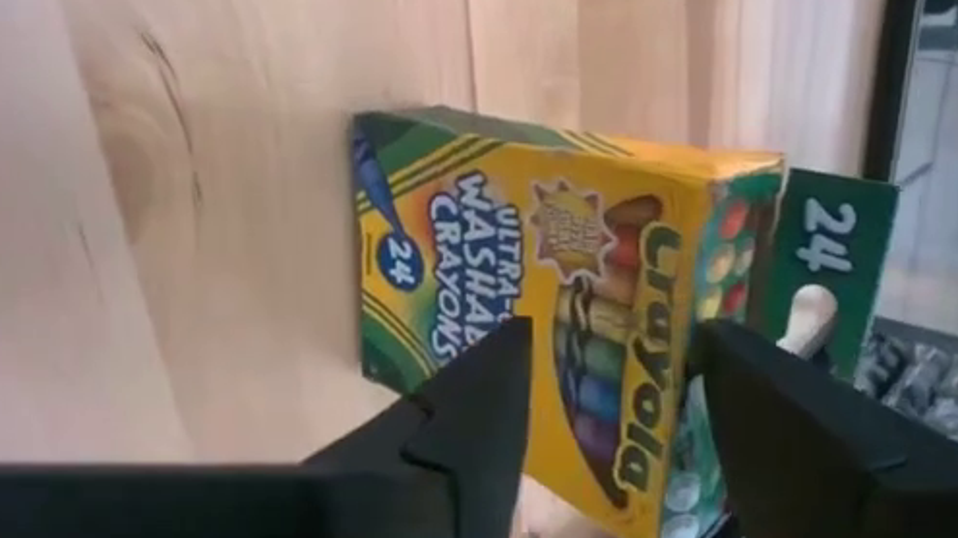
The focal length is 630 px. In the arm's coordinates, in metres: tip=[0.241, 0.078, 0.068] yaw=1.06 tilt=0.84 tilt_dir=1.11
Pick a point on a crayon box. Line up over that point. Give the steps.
Crayon box: pixel (585, 231)
Spot straight below the gripper: (630, 340)
Error right in the image ≈ -0.001 m
Error up in the image ≈ 0.018 m
Image right, in the arm's axes = (cos(yaw), sin(yaw)) = (cos(1.06), sin(1.06)) = (0.489, 0.872)
Image up, in the arm's axes = (-sin(yaw), cos(yaw)) = (-0.872, 0.489)
Move = error right * image right + error up * image up = -0.001 * (0.489, 0.872) + 0.018 * (-0.872, 0.489) = (-0.016, 0.008) m
Goal = tip + move = (0.241, 0.078) + (-0.016, 0.008) = (0.225, 0.086) m
Length of the move = sqrt((-0.016)^2 + 0.008^2) = 0.018 m
Lined up already (within 0.02 m)? 0.018 < 0.02, so yes
